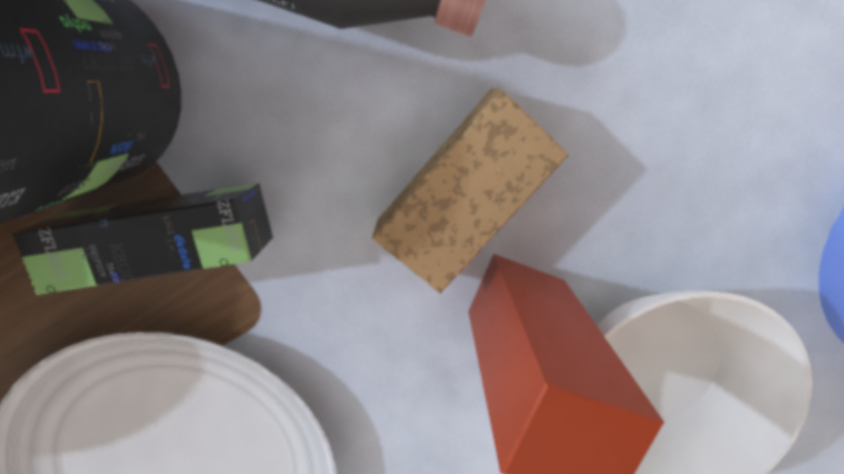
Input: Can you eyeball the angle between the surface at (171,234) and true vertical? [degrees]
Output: 90
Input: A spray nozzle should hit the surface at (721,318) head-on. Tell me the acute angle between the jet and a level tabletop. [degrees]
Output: 25
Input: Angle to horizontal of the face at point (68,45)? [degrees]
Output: 90
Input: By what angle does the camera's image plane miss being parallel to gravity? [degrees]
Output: 75
